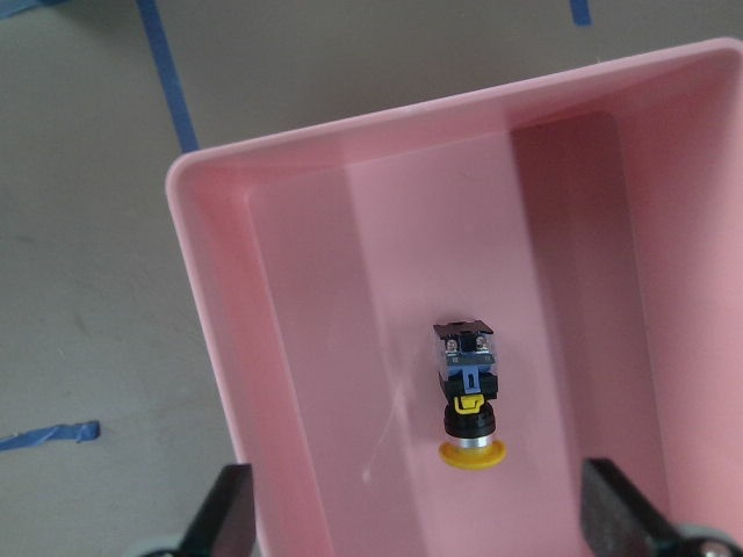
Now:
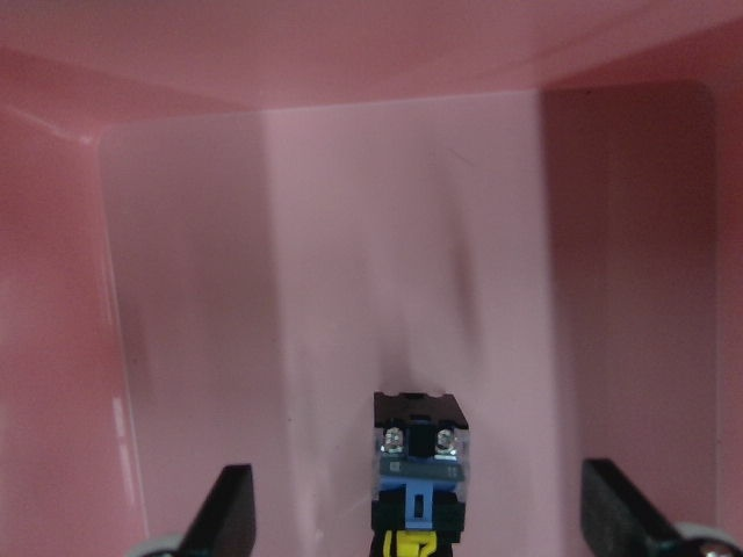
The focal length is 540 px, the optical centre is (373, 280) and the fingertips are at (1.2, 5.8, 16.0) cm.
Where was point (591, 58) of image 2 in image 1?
[537, 115]
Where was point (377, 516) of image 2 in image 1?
[448, 390]
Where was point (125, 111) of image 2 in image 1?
[265, 179]
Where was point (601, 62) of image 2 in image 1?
[544, 115]
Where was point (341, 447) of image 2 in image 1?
[416, 361]
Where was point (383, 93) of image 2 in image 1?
[416, 145]
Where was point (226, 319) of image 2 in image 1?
[337, 291]
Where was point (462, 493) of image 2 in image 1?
[495, 370]
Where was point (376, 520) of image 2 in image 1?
[448, 392]
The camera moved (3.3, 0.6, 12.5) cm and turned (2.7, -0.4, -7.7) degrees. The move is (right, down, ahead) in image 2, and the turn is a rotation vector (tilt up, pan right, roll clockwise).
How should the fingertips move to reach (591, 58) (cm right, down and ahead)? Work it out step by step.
Match in image 1: (537, 115)
Lens distortion: small
Corrected for the turn = (537, 115) rotated by (-2.7, 0.4, 7.7) degrees = (558, 165)
Disparity in y = 165 - 58 = 107 px
Pixels from centre = 165 - 280 = -115 px
Depth = (focal length · move down - pixels from centre · move ahead) / disparity = (540 · 0.6 - (-115) · 12.5) / 107 = (324 - (-1437.5)) / 107 = 1761.5 / 107 = 16.5 cm
Right of the camera = (x - centre x) · depth / focal length = (591 - 373) · 16.5 / 540 = 6.7 cm
Down from the camera = (y - centre y) · depth / focal length = (58 - 280) · 16.5 / 540 = -6.8 cm
Offset = (right, down, depth) - fingertips = (6.7, -6.8, 16.5) - (1.2, 5.8, 16.0) = (5.5, -12.6, 0.5) cm
Between the fingers? no
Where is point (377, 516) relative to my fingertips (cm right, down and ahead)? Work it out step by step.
Match in image 1: (448, 390)
Lens distortion: small
Corrected for the turn = (448, 390) rotated by (-2.7, 0.4, 7.7) degrees = (435, 426)
Disparity in y = 426 - 516 = -90 px
Pixels from centre = 426 - 280 = 146 px
Depth = (focal length · move down - pixels from centre · move ahead) / disparity = (540 · 0.6 - 146 · 12.5) / (-90) = (324 - 1825) / (-90) = -1501 / (-90) = 16.7 cm
Right of the camera = (x - centre x) · depth / focal length = (377 - 373) · 16.7 / 540 = 0.1 cm
Down from the camera = (y - centre y) · depth / focal length = (516 - 280) · 16.7 / 540 = 7.3 cm
Offset = (right, down, depth) - fingertips = (0.1, 7.3, 16.7) - (1.2, 5.8, 16.0) = (-1.1, 1.5, 0.7) cm
Between the fingers? maybe
